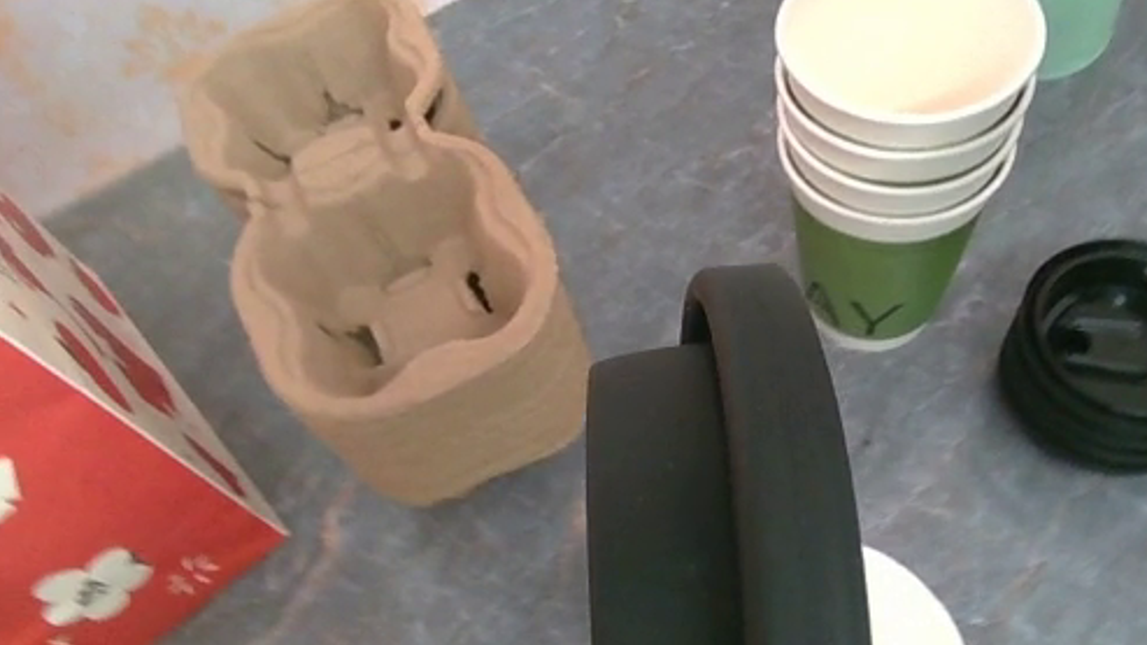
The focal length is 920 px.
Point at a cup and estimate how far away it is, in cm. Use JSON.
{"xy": [910, 43], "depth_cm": 30.5}
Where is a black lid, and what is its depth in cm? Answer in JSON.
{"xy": [1127, 355], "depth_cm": 37.1}
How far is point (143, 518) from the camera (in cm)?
33.2
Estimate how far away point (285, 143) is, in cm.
39.7
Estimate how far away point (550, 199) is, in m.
0.489
